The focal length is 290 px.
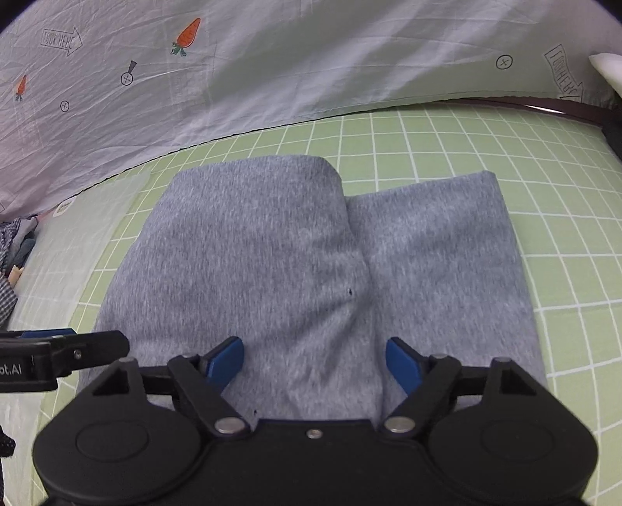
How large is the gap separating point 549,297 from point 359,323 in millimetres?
144

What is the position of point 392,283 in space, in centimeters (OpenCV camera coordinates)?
(4.5, 0.8, 16.9)

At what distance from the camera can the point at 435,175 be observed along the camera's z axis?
9.88 inches

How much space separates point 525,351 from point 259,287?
0.157 meters

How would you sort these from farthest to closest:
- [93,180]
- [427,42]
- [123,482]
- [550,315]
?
[93,180] > [427,42] > [550,315] > [123,482]

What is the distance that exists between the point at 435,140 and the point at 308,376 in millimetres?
284

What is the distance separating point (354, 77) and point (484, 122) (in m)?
0.181

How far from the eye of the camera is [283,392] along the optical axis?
142mm

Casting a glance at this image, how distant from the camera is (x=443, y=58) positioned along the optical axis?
0.264 m

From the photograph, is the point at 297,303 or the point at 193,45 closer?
the point at 297,303

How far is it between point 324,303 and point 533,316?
137mm

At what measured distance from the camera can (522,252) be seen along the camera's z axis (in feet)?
0.604

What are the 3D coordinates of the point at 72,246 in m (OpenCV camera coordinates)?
(-0.387, -0.038, 0.335)

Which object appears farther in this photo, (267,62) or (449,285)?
(267,62)

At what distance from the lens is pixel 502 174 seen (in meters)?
0.237

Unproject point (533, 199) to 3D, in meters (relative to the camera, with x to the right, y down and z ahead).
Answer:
(0.203, -0.066, 0.212)

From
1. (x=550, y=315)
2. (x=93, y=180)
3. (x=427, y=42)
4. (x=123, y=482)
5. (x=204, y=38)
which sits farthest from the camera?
(x=93, y=180)

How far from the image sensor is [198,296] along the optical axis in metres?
0.153

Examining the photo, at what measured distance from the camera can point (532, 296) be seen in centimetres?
16.3

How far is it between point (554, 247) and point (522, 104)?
0.304 m

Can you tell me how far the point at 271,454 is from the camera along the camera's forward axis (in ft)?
0.156

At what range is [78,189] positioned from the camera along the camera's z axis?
46.7 centimetres
